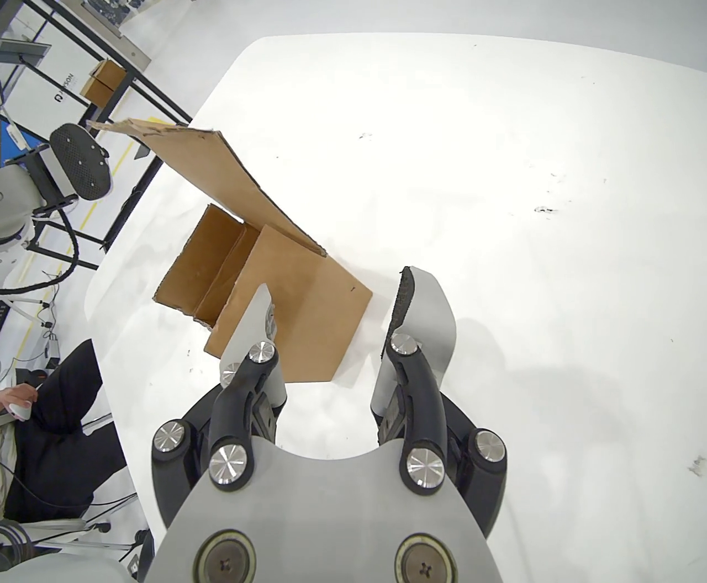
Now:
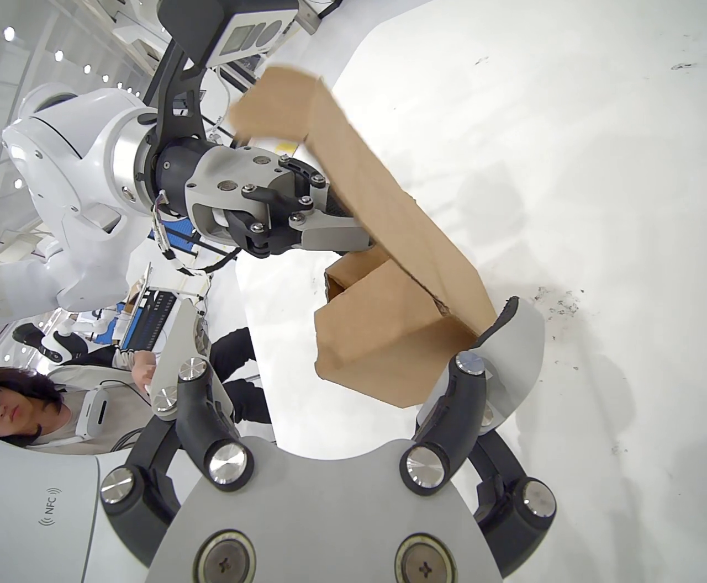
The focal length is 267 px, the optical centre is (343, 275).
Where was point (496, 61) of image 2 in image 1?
[382, 140]
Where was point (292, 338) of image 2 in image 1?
[162, 421]
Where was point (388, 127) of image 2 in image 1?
[271, 176]
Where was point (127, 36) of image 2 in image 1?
out of view
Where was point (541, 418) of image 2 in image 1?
hidden
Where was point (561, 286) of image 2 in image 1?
hidden
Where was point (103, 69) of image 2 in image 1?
out of view
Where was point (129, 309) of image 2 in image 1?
out of view
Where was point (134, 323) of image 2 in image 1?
out of view
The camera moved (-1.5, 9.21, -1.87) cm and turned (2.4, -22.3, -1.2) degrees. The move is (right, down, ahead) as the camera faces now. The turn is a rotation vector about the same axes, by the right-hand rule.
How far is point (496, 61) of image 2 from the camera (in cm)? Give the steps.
Match in image 1: (382, 140)
Lens distortion: too large to triangulate
Depth by eye ~ 24.8 cm
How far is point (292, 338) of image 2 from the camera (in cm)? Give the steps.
Match in image 1: (162, 421)
Lens distortion: too large to triangulate
Depth by eye ~ 35.6 cm
